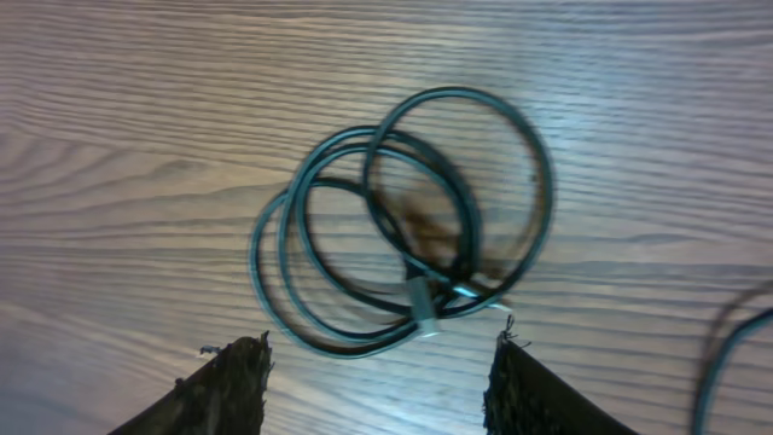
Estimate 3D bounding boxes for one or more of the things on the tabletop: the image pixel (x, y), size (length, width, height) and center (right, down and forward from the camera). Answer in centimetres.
coiled black cable: [343, 161]; [16.4, 11.1, 1.7]; [0.1, 0.6, 19.5] cm

